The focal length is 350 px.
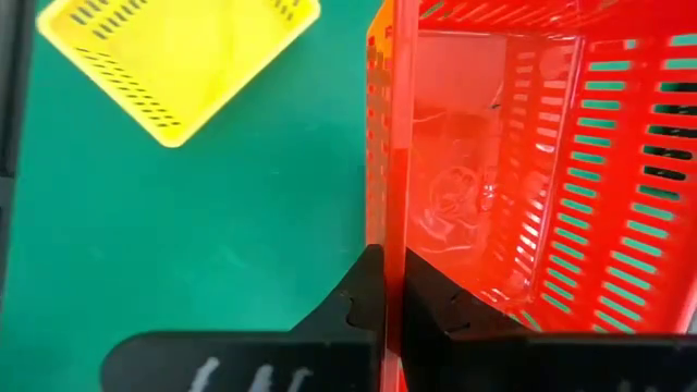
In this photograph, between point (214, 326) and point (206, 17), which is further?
point (214, 326)

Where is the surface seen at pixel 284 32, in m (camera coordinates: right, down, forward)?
(-0.057, -0.146, 0.309)

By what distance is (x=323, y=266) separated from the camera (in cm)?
35.8

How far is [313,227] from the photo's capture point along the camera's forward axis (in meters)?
0.350

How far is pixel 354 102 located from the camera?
338 mm

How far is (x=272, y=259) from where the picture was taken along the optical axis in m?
0.347

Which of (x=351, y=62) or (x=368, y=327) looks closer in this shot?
(x=368, y=327)

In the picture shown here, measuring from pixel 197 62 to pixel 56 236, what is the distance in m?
0.196

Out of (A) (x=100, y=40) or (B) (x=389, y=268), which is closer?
(B) (x=389, y=268)

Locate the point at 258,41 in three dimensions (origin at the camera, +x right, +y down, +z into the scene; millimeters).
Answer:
(-80, -138, 309)

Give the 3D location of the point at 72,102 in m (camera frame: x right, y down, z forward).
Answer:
(-0.231, -0.079, 0.291)

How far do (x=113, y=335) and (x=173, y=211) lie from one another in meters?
0.131

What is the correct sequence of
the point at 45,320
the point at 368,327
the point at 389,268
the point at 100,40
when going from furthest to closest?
the point at 45,320 > the point at 100,40 > the point at 389,268 > the point at 368,327

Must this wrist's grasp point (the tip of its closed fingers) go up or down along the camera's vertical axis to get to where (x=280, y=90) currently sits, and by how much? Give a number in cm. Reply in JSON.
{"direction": "up", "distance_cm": 11.7}

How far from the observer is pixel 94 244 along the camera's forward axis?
0.312 metres

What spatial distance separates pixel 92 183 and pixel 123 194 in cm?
2.6

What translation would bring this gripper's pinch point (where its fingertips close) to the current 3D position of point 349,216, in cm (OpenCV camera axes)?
(-1.1, 0.0, 24.6)

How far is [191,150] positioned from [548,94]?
0.281 metres

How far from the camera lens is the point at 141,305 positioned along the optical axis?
0.328 m

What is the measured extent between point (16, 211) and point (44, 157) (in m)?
0.052

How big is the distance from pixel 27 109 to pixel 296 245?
0.250 m

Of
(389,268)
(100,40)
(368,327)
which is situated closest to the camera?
(368,327)

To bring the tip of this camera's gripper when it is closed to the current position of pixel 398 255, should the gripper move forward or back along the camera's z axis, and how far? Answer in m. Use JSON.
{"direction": "back", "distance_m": 0.032}

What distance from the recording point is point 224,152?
32.2cm

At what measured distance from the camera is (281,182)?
0.336 metres

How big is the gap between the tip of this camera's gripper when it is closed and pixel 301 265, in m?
0.256

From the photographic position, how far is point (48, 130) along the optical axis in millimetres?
290
